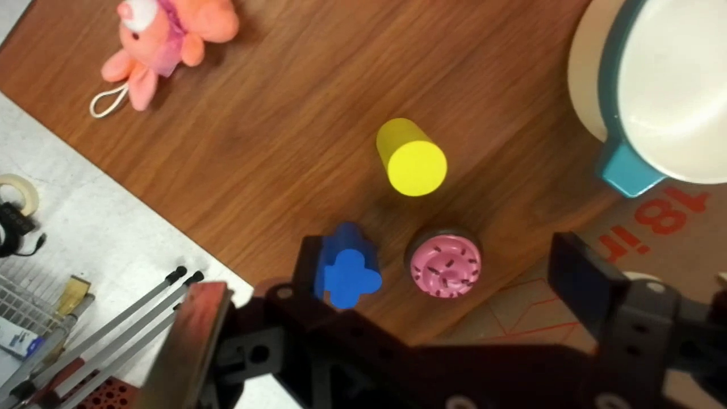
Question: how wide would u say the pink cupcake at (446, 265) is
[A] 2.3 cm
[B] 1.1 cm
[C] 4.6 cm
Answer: C

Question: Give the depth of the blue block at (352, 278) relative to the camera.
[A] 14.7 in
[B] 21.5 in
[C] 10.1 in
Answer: C

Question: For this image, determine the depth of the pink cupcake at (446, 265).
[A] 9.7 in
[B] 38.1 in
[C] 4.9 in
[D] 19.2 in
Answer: A

